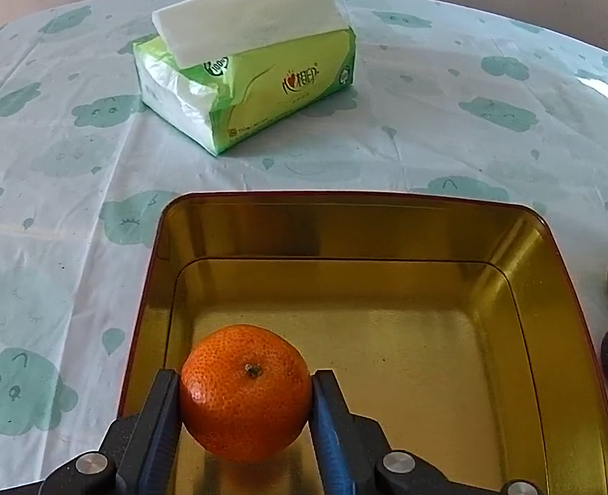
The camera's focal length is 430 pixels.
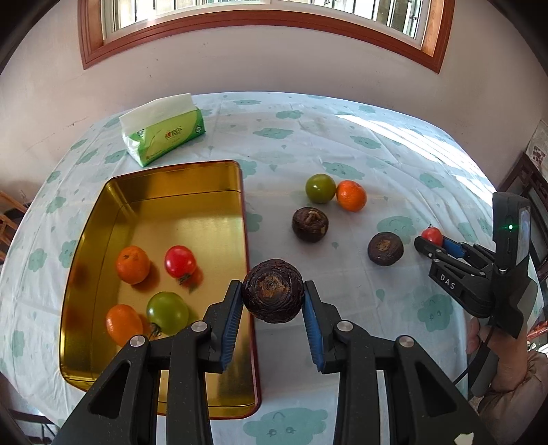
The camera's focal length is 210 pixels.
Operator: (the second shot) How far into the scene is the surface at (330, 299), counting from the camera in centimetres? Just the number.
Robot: 18.8
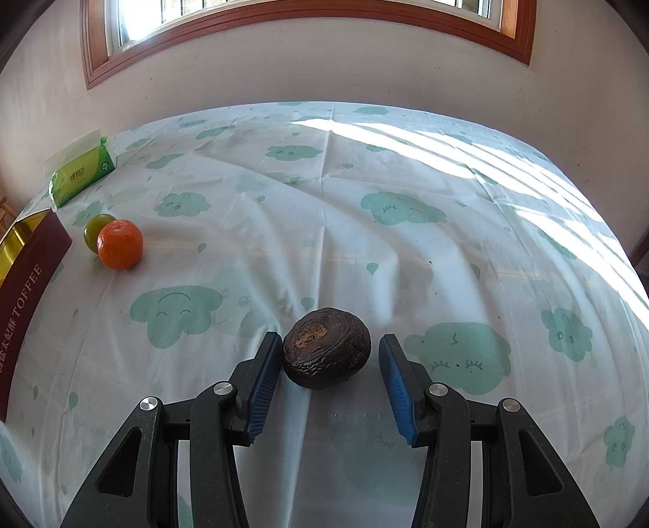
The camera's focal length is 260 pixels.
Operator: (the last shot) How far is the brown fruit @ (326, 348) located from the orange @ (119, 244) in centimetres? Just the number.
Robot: 16.2
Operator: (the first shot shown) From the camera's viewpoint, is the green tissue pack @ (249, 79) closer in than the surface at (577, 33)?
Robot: Yep
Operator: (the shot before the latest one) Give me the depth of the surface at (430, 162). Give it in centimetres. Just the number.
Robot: 36.6
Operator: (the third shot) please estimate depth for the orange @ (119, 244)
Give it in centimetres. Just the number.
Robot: 14.3
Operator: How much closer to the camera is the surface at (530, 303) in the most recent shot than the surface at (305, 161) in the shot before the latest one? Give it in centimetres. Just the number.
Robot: 16.8
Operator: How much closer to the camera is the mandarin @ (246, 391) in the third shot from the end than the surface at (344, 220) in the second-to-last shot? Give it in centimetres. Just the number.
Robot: 14.4
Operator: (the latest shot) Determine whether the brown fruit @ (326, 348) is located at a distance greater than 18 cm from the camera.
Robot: Nope
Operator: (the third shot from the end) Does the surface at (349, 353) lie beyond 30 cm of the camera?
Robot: Nope
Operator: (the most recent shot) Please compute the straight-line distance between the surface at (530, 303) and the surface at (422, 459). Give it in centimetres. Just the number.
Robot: 13.1
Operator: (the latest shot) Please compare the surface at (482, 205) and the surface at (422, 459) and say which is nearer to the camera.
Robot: surface at (422, 459)
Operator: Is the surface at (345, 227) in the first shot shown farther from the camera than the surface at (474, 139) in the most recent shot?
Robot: Nope
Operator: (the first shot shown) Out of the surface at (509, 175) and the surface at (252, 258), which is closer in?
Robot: surface at (252, 258)
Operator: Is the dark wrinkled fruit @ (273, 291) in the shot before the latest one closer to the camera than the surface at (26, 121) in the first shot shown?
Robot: Yep
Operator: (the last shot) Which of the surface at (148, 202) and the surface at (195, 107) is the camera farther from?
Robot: surface at (195, 107)
